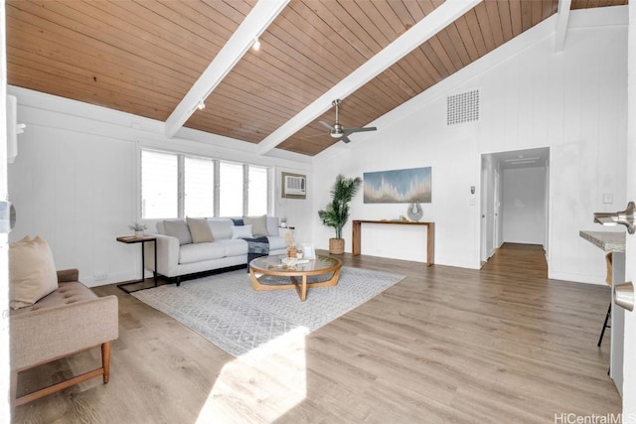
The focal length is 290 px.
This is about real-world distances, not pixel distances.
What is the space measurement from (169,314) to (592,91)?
632cm

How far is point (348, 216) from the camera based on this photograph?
7000 mm

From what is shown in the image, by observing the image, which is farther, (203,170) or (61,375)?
(203,170)

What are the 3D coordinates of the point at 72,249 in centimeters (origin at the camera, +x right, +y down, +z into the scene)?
(-327, 50, 383)

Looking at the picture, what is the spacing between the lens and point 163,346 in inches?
91.3

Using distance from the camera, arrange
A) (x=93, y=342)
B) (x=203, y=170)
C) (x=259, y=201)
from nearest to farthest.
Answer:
(x=93, y=342), (x=203, y=170), (x=259, y=201)

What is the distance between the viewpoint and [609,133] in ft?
13.4

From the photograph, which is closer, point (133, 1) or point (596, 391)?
point (596, 391)

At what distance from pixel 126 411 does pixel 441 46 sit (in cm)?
552

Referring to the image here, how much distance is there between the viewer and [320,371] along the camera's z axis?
6.46 ft

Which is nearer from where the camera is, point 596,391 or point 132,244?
point 596,391

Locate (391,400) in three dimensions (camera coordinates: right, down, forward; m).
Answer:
(0.43, 1.10, 1.69)

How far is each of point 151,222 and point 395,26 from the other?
182 inches

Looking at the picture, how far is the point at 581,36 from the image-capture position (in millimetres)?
4281

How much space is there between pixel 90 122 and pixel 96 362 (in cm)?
336

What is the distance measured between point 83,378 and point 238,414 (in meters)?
0.99

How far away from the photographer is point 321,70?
4320mm

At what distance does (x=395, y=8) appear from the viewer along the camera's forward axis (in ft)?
11.7

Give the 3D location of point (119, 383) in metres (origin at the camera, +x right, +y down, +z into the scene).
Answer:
(-1.25, 1.08, 1.82)

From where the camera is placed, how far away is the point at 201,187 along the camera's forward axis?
535 cm

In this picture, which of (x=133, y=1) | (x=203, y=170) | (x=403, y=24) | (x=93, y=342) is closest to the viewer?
(x=93, y=342)

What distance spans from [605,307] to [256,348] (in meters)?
3.86

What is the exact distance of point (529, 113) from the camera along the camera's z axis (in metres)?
4.67
